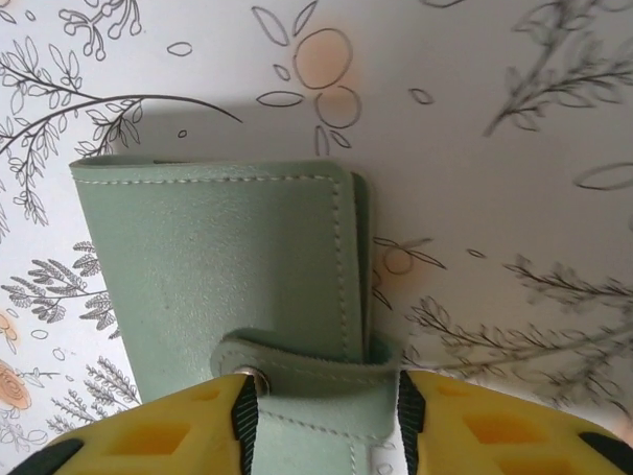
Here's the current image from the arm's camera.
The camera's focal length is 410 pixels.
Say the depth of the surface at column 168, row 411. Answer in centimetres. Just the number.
7.2
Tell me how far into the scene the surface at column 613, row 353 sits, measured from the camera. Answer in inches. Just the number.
3.2
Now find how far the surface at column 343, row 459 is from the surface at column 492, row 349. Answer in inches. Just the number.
2.0
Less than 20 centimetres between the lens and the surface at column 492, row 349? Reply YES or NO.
YES
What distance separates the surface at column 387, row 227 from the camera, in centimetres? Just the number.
9.1
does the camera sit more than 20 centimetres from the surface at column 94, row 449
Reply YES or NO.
NO
